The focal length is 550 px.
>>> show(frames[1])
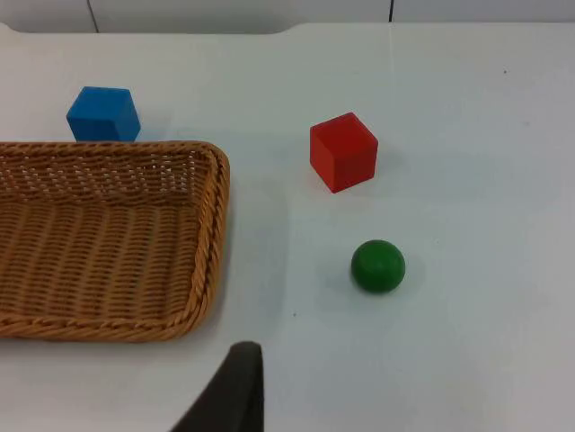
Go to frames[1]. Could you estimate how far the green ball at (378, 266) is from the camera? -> 42.9 cm
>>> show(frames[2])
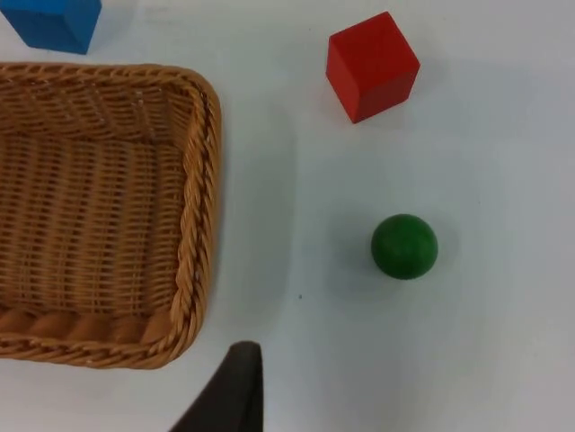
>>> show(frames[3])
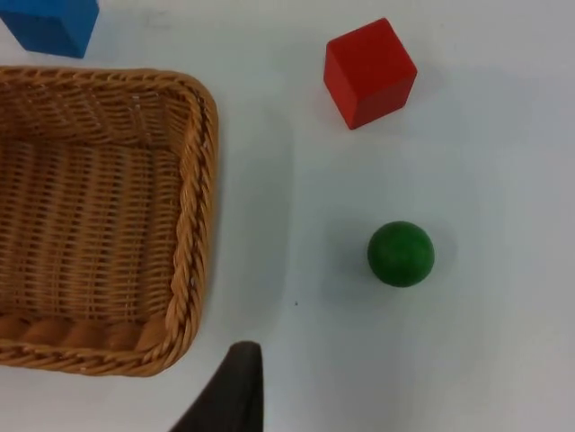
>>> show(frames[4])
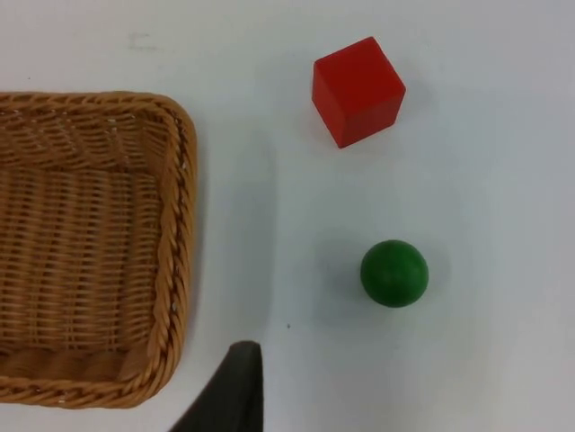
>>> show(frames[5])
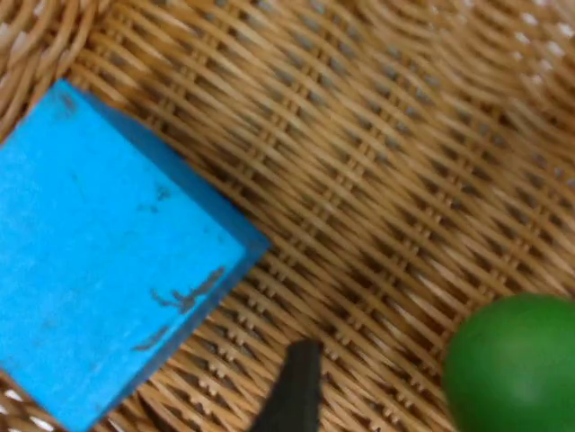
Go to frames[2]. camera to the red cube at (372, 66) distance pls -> 38.2 cm
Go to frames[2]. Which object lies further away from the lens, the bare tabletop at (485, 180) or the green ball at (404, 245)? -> The bare tabletop
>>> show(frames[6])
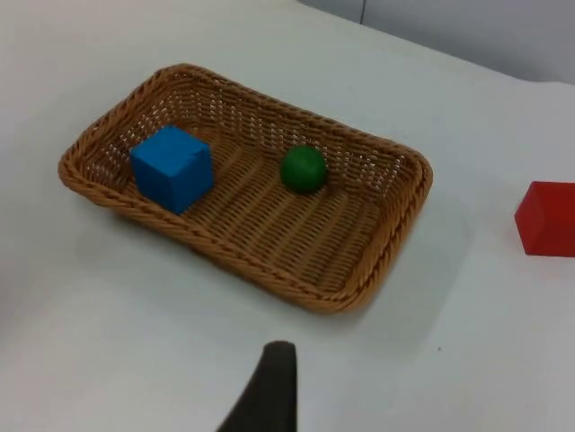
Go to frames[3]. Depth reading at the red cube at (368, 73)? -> 38.1 cm
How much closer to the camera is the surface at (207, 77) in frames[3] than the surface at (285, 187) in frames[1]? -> 10.2 cm
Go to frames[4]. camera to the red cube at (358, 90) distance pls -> 37.9 cm
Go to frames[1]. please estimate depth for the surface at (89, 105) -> 55.4 cm
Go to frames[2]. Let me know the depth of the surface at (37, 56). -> 44.6 cm
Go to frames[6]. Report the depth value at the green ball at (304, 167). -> 50.6 cm
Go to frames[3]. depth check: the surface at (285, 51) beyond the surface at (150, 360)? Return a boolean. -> True
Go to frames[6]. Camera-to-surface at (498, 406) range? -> 40.5 cm
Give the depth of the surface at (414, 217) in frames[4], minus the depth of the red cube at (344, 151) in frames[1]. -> -10.1 cm
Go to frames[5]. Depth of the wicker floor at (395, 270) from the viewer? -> 15.9 cm
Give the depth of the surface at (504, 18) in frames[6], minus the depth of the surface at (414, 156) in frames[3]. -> 28.4 cm
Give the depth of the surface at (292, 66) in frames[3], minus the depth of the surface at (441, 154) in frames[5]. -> 28.1 cm
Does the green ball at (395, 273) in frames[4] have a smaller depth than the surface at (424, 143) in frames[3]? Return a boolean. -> True
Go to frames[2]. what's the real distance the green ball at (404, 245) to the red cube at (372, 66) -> 12.9 cm
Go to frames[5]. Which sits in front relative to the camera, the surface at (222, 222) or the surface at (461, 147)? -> The surface at (222, 222)
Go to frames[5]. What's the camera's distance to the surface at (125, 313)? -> 11.0 cm
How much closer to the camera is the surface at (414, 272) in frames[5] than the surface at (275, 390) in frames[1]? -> 24.2 cm
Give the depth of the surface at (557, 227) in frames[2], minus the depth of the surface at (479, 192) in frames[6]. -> -16.3 cm
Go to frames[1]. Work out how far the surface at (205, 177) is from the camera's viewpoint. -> 48.8 cm
